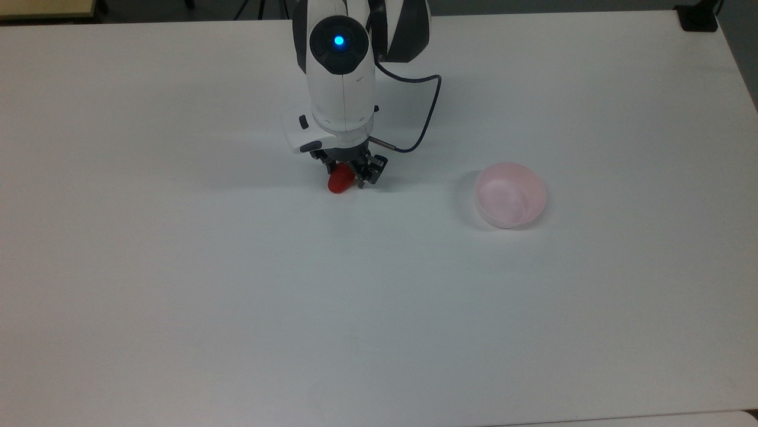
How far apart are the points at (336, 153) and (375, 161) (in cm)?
7.6
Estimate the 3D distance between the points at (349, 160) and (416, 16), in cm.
23.4
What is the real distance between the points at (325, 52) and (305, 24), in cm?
8.7
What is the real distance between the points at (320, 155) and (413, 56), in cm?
26.0
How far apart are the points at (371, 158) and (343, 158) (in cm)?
5.8
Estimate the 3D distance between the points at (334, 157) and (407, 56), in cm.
18.8
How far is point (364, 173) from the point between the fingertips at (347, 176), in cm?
6.1
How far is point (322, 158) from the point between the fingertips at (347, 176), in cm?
6.3
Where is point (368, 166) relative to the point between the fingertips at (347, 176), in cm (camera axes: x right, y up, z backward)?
3.9, 1.3, 5.2
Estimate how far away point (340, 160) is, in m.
0.804
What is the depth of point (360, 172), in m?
0.869
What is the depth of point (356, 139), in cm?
74.2
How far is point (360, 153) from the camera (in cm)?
80.2
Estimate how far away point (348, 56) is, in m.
0.605
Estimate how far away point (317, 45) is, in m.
0.607
